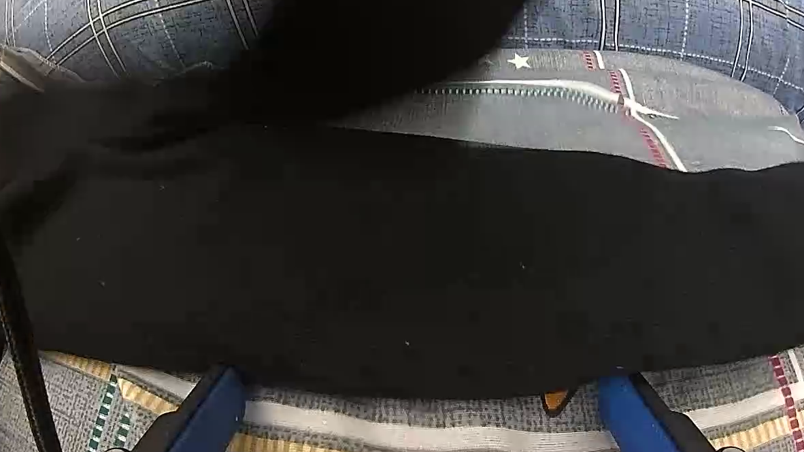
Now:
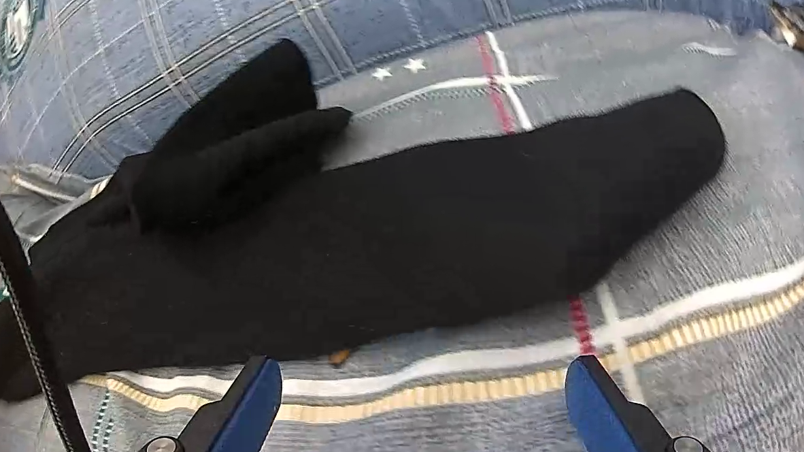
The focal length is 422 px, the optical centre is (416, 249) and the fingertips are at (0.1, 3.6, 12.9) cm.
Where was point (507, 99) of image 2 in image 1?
[647, 128]
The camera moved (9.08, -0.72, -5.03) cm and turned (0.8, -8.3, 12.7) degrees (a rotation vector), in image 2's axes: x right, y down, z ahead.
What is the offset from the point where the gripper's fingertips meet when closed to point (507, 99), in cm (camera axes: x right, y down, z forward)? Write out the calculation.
Match in image 1: (647, 128)
Lens distortion: too large to triangulate
Depth: about 24.5 cm
Right of the camera: about 5.6 cm
Down from the camera: about -9.3 cm
From the fingertips = (right, down, depth) - fingertips = (5.6, -9.3, 24.5) - (0.1, 3.6, 12.9) = (5.5, -12.9, 11.6) cm
Is that point where the fingertips would close? no
